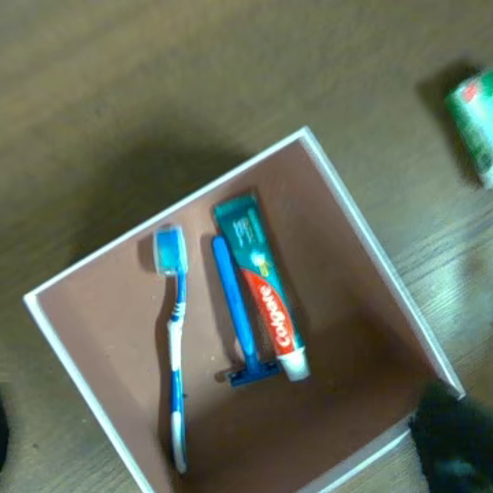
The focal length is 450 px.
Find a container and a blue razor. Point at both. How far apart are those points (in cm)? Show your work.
Container: at (282, 436), depth ~ 34.7 cm
Blue razor: at (258, 370), depth ~ 34.3 cm
Offset across the image ~ 5.7 cm
Depth offset = 34.7 - 34.3 = 0.4 cm
Total distance = sqrt(offset across the image**2 + depth offset**2) = sqrt(5.7**2 + 0.4**2) = 5.7 cm
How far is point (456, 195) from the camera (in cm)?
37.2
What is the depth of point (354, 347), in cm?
36.0
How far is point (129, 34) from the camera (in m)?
0.35
